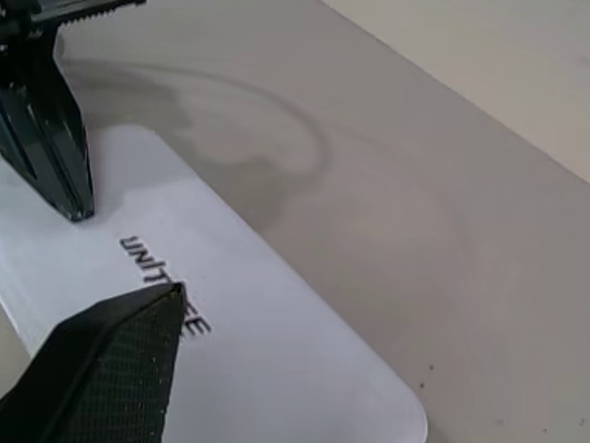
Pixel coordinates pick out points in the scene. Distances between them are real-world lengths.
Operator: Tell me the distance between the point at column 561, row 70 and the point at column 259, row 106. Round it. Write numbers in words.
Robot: Twenty-three centimetres
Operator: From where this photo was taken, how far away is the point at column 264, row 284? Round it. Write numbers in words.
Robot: Twenty-two centimetres
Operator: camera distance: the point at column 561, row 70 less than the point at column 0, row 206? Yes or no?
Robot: No
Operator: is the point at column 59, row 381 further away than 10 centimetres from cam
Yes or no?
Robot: No
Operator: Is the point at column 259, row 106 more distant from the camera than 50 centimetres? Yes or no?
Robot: No
